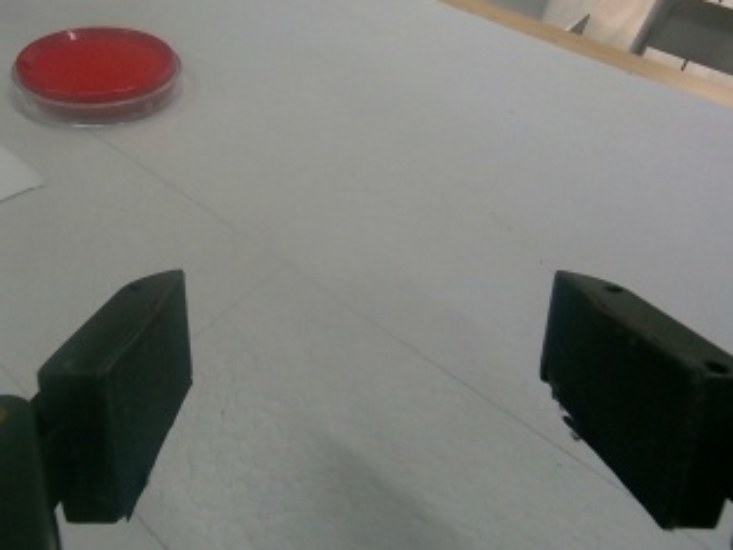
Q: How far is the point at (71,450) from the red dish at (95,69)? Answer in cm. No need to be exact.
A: about 24 centimetres
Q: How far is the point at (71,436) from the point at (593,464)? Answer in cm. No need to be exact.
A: about 15 centimetres
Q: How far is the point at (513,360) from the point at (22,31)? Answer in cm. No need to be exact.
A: about 32 centimetres
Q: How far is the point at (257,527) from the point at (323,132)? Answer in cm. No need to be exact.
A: about 19 centimetres
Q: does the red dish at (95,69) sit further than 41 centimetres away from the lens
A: no
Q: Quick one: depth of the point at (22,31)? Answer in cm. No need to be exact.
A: about 28 centimetres
